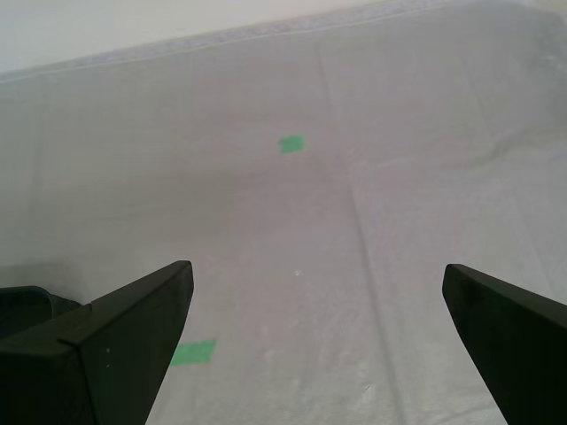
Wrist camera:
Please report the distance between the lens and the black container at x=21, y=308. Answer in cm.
34.5
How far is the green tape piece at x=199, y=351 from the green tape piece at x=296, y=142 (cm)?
24.6
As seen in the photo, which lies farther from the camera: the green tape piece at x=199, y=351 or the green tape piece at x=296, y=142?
green tape piece at x=296, y=142
